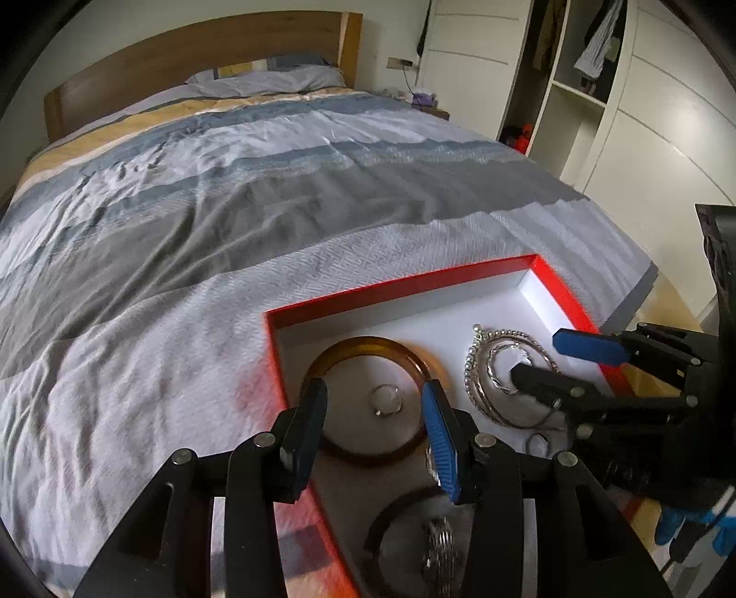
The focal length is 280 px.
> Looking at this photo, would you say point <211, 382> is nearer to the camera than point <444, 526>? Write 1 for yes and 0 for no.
0
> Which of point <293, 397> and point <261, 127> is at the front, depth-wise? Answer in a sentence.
Comparing how far point <293, 397> and point <261, 127> are from the camera, the nearer is point <293, 397>.
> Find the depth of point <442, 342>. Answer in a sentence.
Measured from the camera, point <442, 342> is 18.1 cm away.
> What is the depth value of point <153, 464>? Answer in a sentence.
The z-distance from the camera to point <153, 464> is 10.6 cm.
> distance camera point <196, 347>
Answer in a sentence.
From the viewpoint of this photo, point <196, 347> is 15.8 cm away.
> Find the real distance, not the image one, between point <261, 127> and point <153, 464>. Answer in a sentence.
The distance from point <261, 127> to point <153, 464> is 64.2 cm.
